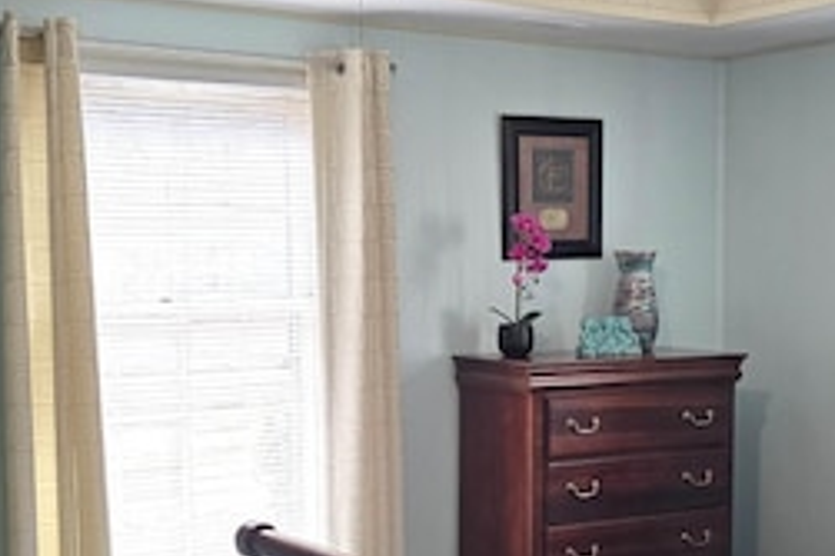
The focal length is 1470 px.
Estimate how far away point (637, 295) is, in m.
4.775
